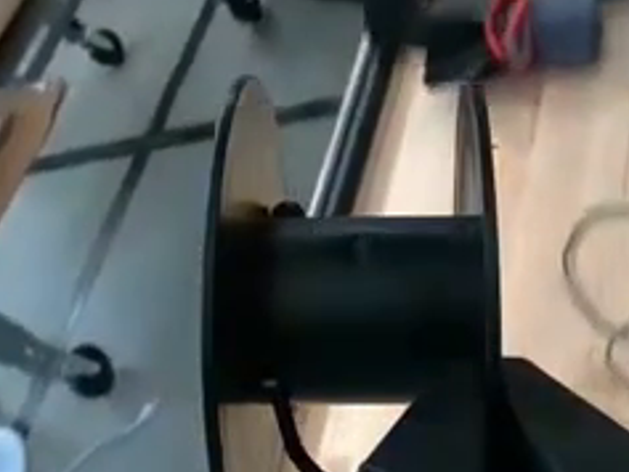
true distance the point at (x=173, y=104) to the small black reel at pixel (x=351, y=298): 2.39 m.
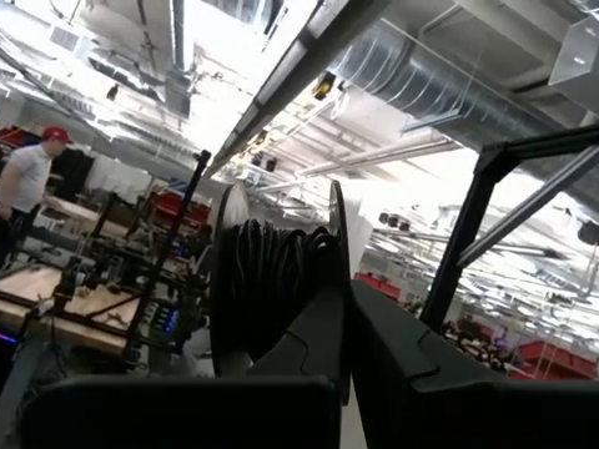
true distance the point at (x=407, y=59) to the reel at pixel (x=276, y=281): 2.69 m.
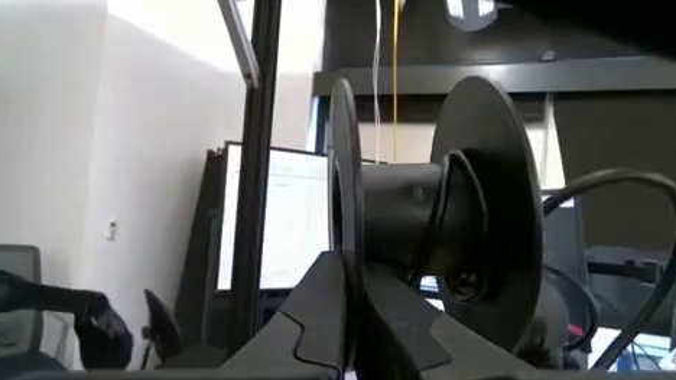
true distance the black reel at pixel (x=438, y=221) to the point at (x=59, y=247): 2.93 m.
